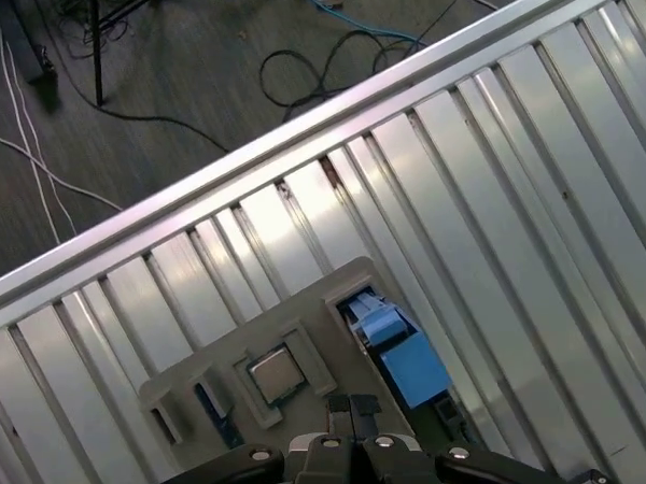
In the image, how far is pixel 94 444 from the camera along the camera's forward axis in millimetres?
330

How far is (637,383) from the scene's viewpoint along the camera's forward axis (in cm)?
33.9

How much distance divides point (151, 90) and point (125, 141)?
0.522ft

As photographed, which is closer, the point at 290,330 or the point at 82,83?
the point at 290,330

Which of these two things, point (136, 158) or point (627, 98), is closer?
point (627, 98)

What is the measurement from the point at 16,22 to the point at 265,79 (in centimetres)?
67.2

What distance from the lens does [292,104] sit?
120.3cm

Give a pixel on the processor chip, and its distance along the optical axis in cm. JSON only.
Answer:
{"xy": [274, 375], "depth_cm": 31.7}

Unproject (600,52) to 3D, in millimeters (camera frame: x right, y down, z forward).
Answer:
(229, -157, 352)

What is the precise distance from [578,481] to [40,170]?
1363 mm

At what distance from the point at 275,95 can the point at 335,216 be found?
3.141 feet

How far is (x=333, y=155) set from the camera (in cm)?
34.5

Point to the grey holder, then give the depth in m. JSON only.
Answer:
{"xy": [305, 311], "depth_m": 0.328}

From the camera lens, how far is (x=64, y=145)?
46.73 inches

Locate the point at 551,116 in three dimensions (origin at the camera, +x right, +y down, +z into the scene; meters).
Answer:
(0.187, -0.103, 0.349)

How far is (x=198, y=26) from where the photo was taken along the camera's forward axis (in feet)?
3.95

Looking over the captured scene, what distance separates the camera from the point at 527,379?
1.110ft

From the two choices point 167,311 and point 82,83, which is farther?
point 82,83

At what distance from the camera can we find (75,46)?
3.906 feet
